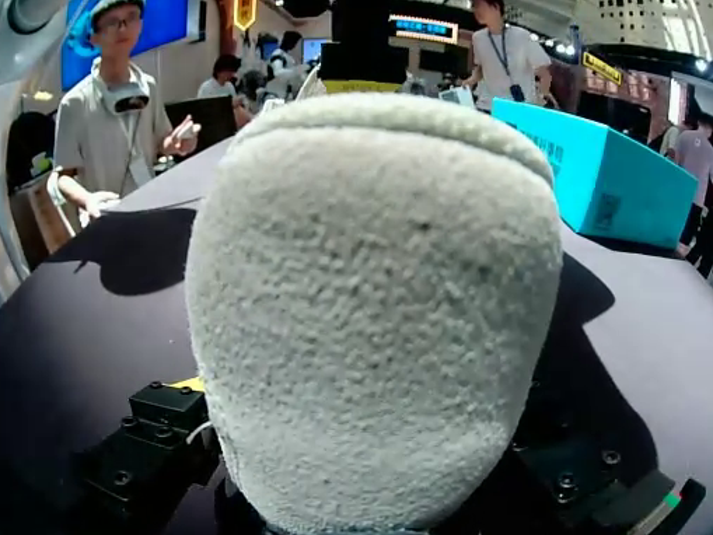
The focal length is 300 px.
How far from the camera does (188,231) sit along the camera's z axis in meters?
0.256

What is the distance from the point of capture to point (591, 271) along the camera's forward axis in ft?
0.747

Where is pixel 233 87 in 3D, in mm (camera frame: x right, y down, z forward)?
(-1178, -1742, 2290)

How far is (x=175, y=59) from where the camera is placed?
2368 mm

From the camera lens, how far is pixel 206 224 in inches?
1.86

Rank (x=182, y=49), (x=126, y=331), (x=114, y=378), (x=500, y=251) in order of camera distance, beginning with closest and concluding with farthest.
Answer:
(x=500, y=251) < (x=114, y=378) < (x=126, y=331) < (x=182, y=49)

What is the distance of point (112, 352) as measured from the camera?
130mm

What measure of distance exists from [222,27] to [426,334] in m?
4.991

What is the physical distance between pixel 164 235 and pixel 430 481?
0.299 metres

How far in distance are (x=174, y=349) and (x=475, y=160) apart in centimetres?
17.0

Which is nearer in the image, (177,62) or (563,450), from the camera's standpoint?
(563,450)

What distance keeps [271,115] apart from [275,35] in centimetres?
555.9

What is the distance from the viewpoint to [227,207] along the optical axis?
0.044 m

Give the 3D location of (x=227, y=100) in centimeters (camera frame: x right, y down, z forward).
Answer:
(-67.2, -88.2, 126.7)

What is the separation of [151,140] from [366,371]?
45.66 inches

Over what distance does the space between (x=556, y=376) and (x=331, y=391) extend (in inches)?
6.20

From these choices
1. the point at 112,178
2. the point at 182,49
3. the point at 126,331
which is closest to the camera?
the point at 126,331

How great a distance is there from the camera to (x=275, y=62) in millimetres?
2223

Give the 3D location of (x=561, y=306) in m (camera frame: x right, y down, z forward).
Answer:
(0.157, 0.030, 0.186)

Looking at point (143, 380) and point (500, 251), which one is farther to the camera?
point (143, 380)

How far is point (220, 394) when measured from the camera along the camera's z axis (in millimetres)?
52

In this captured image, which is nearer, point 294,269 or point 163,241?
point 294,269

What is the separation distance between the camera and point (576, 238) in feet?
0.929
